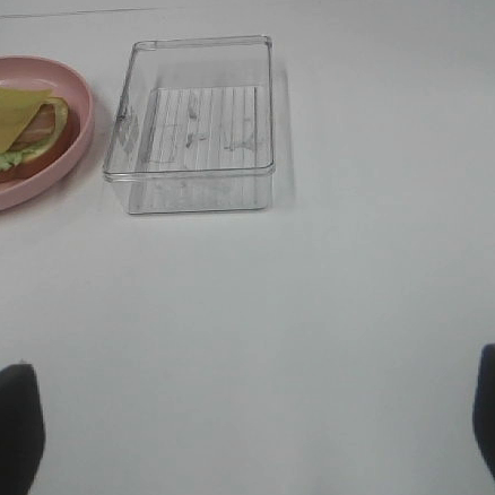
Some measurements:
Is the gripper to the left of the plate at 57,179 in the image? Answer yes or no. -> no
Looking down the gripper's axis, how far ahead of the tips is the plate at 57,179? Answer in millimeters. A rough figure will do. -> 361 mm
